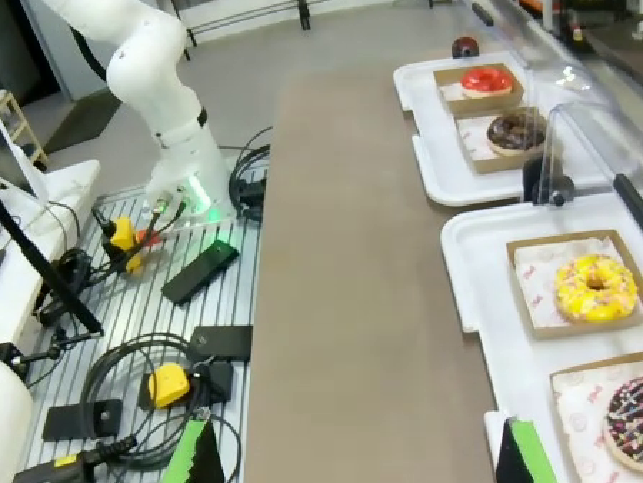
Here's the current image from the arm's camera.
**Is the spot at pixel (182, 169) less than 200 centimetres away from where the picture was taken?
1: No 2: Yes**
2

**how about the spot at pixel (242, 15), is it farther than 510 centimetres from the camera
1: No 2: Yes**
1

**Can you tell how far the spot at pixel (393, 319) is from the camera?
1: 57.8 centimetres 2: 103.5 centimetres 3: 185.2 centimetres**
1

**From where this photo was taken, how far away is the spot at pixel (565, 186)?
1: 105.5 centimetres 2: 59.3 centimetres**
2

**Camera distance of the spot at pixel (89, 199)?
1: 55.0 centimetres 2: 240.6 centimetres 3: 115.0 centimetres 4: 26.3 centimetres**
3

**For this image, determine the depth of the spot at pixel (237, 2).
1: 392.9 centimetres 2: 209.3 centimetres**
1

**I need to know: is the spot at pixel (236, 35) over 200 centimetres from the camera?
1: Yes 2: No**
1

